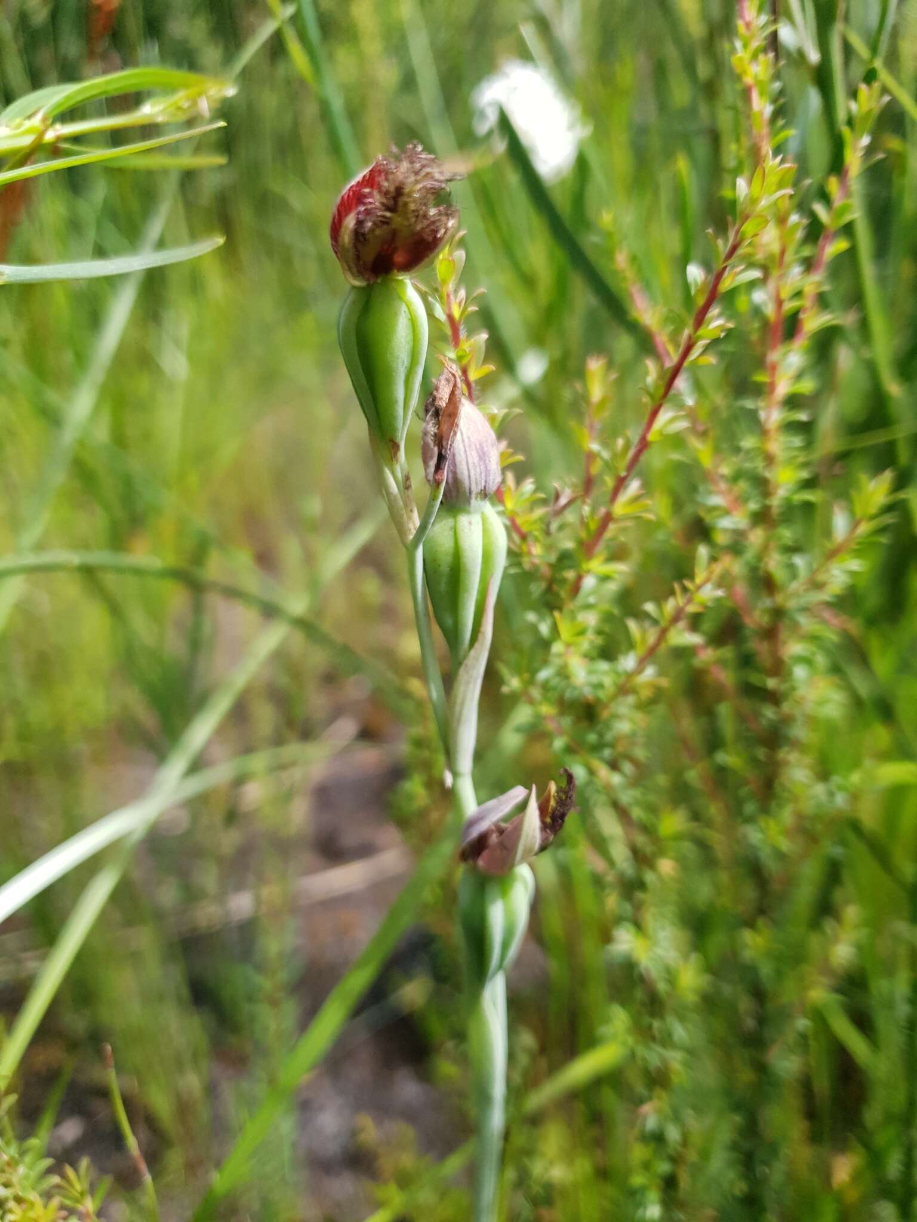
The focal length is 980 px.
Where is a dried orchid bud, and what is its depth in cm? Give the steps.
Pixel: (393, 216)
Endpoints: (345, 275), (437, 160)
Apparent size = √((437 − 345)² + (275 − 160)²) = 147 px
Real size ≈ 1.3 cm
Distance from the camera = focal length × real size ÷ apparent size = 980 × 1.3 ÷ 147 = 8.7 cm
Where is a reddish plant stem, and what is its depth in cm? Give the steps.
Pixel: (663, 396)
Endpoints: (571, 594), (744, 216)
Apparent size = √((744 − 571)² + (594 − 216)²) = 416 px
Real size ≈ 4.6 cm
Distance from the camera = focal length × real size ÷ apparent size = 980 × 4.6 ÷ 416 = 10.8 cm
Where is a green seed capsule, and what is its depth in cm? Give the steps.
Pixel: (384, 354)
Endpoints: (382, 278), (394, 462)
Apparent size = √((394 − 382)² + (462 − 278)²) = 184 px
Real size ≈ 1.7 cm
Distance from the camera = focal length × real size ÷ apparent size = 980 × 1.7 ÷ 184 = 9.1 cm
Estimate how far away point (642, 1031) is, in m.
0.146
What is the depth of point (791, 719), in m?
0.152
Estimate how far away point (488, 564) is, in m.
0.094
